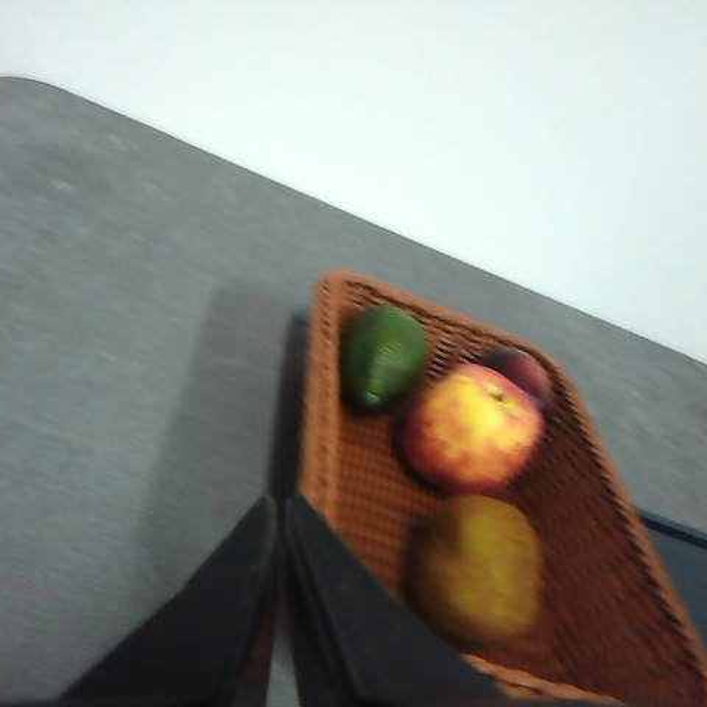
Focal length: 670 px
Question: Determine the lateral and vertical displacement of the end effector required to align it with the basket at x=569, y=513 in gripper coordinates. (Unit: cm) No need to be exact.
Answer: Right: 17 centimetres; down: 15 centimetres

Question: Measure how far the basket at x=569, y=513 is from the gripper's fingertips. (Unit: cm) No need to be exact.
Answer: Approx. 32 centimetres

